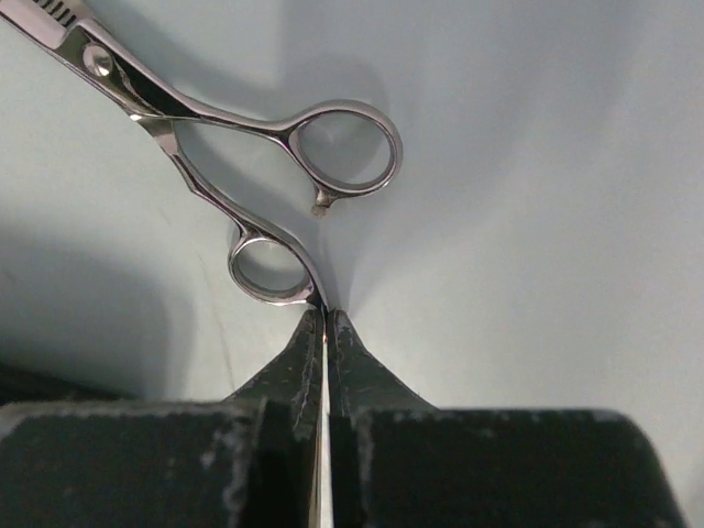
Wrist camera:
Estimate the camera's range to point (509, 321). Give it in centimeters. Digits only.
14.9

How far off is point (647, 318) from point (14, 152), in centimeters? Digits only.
19.0

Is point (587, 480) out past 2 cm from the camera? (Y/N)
Y

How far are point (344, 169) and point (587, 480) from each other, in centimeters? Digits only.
10.3

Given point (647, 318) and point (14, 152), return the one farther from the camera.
point (647, 318)

